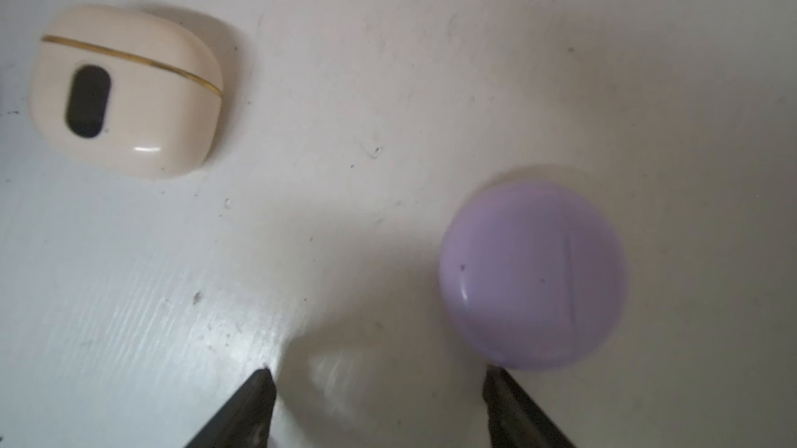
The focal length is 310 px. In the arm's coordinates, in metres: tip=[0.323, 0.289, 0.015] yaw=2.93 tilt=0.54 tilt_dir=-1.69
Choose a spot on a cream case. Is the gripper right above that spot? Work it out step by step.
Cream case: pixel (127, 79)
Where the gripper would land: (375, 376)
Gap right in the picture ≈ -0.067 m
Gap up in the picture ≈ 0.083 m
Picture right, in the arm's axes = (cos(yaw), sin(yaw)) = (cos(2.93), sin(2.93)) = (-0.978, 0.210)
Picture up, in the arm's axes = (-sin(yaw), cos(yaw)) = (-0.210, -0.978)
Move = gap right × picture right + gap up × picture up = -0.067 × (-0.978, 0.210) + 0.083 × (-0.210, -0.978) = (0.048, -0.095) m
Target = tip + move = (0.323, 0.289) + (0.048, -0.095) = (0.371, 0.194) m
Length of the move = √(0.048² + (-0.095)²) = 0.106 m
Lined up (within 0.02 m)? 0.106 ≥ 0.02, so no
